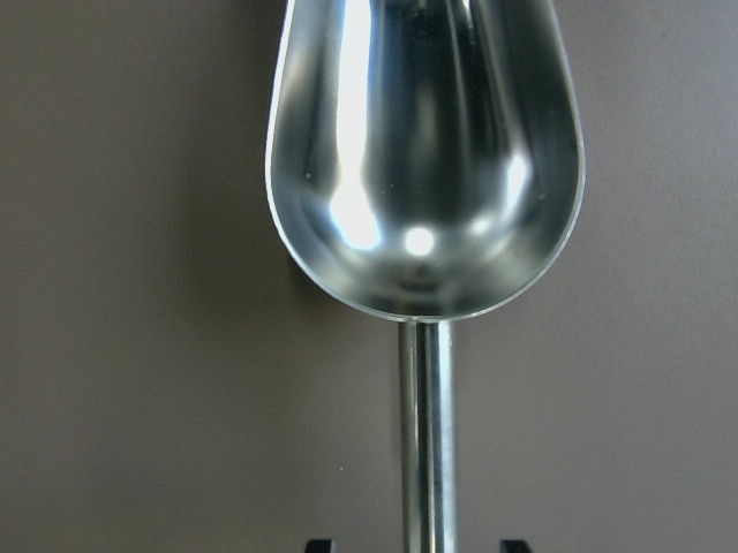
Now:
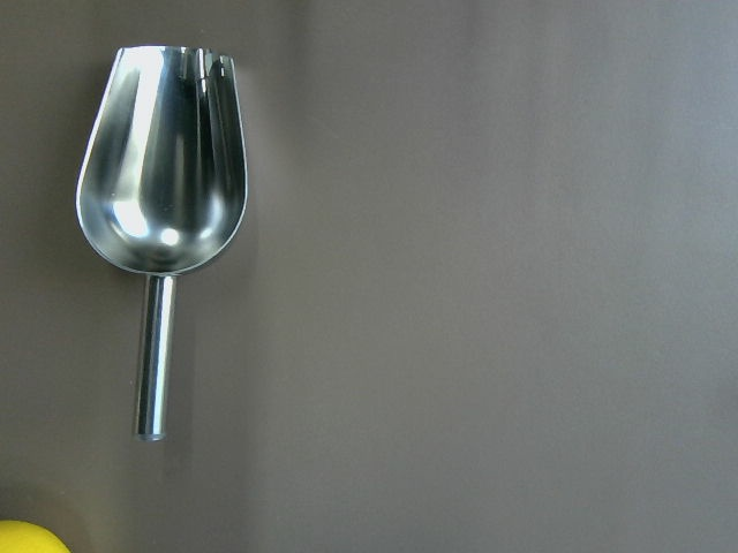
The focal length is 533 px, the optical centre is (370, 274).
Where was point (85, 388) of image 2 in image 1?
[264, 486]
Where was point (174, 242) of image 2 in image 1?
[428, 249]
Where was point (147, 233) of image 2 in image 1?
[380, 240]
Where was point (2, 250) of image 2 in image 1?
[110, 282]
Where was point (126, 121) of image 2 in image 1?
[323, 34]
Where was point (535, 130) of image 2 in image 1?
out of view
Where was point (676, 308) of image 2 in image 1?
out of view
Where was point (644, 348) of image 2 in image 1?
out of view
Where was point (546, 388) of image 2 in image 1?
out of view
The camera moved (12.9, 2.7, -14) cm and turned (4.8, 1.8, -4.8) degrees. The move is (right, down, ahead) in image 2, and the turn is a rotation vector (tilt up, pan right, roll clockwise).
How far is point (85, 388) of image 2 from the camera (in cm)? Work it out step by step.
Match in image 1: (264, 486)
Lens distortion: small
Corrected for the turn = (264, 486) rotated by (-4.8, -1.8, 4.8) degrees = (222, 530)
Disparity in y = 530 − 388 = 142 px
Pixels from centre = 530 − 274 = 256 px
Depth = (focal length × move down − pixels from centre × move ahead) ÷ disparity = (533 × 2.7 − 256 × (-14)) ÷ 142 = (1439.1 − (-3584)) ÷ 142 = 5023.1 ÷ 142 = 35.4 cm
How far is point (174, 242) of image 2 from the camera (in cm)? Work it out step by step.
Match in image 1: (428, 249)
Lens distortion: small
Corrected for the turn = (428, 249) rotated by (-4.8, -1.8, 4.8) degrees = (411, 298)
Disparity in x = 411 − 174 = 237 px
Pixels from centre = 411 − 370 = 41 px
Depth = (focal length × move right − pixels from centre × move ahead) ÷ disparity = (533 × 12.9 − 41 × (-14)) ÷ 237 = (6875.7 − (-574)) ÷ 237 = 7449.7 ÷ 237 = 31.4 cm
